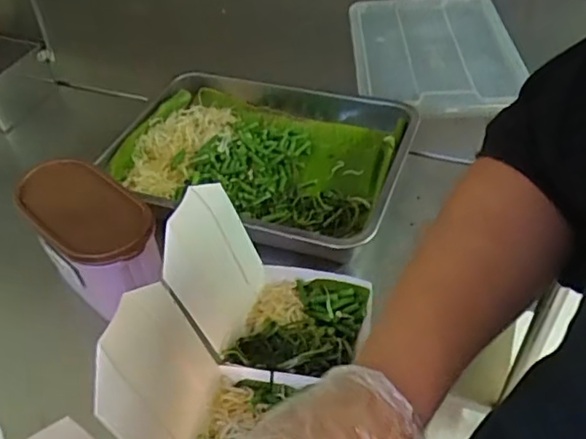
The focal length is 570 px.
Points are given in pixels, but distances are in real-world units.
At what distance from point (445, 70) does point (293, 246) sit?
0.479m

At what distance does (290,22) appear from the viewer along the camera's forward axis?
129.8cm

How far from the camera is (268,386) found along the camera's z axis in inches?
21.03

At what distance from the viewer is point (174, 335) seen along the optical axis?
18.72 inches

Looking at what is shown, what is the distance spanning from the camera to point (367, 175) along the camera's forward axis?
765mm

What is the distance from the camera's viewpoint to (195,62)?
4.753 feet

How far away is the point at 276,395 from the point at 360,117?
44.4 centimetres

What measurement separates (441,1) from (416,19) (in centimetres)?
8.8

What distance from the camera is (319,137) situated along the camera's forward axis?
827 millimetres

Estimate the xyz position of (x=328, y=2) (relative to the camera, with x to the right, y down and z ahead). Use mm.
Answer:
(80, -487, 1278)

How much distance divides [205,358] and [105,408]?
0.430 ft

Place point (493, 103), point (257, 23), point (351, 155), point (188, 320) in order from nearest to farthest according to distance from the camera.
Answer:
point (188, 320), point (351, 155), point (493, 103), point (257, 23)

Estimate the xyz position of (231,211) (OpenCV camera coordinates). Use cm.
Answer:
(-6.0, -0.7, 55.7)

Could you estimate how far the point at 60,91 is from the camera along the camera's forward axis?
94.0cm

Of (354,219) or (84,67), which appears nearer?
(354,219)

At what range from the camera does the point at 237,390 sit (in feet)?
1.733

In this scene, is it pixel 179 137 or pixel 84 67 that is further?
pixel 84 67

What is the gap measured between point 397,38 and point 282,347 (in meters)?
0.712

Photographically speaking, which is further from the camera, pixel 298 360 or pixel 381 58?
pixel 381 58

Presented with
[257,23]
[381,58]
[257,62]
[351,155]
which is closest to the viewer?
[351,155]

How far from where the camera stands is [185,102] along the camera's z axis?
0.871 meters

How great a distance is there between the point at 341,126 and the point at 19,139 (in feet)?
1.705

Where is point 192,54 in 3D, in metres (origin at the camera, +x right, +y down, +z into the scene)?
(-0.250, -0.412, 1.420)
